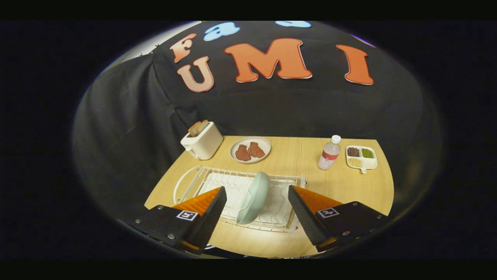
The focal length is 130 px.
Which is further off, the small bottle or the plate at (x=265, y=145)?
plate
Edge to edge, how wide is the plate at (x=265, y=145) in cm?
19
